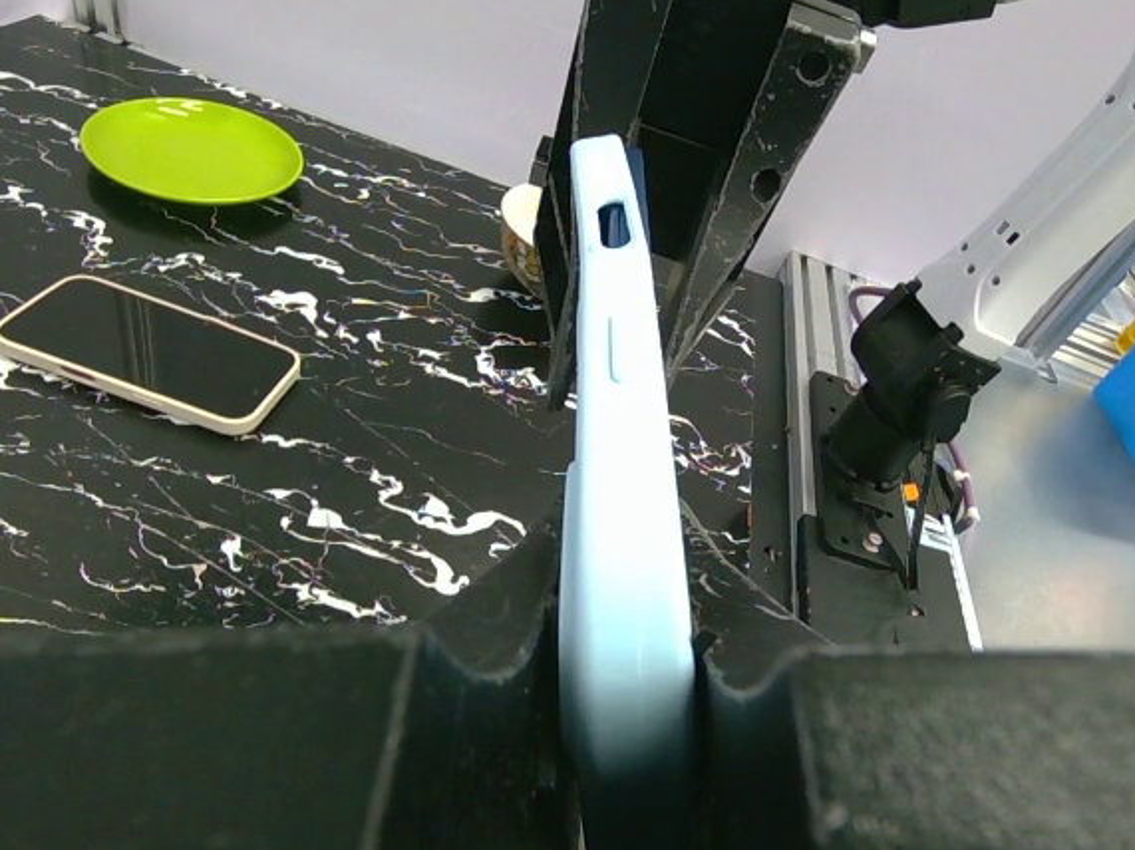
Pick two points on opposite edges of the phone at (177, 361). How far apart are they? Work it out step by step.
Actual span ≈ 15.7 cm
Endpoints: (20, 306), (279, 398)
Apparent span = √((279 − 20)² + (398 − 306)²) = 275 px
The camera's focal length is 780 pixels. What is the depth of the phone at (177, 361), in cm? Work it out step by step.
Distance from the camera = focal length × actual span ÷ apparent span = 780 × 15.7 ÷ 275 = 44.5 cm
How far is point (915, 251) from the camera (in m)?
0.842
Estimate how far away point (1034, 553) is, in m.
0.616
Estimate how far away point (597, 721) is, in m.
0.073
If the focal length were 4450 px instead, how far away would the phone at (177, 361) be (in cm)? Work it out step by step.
Distance from the camera = focal length × actual span ÷ apparent span = 4450 × 15.7 ÷ 275 = 254.1 cm
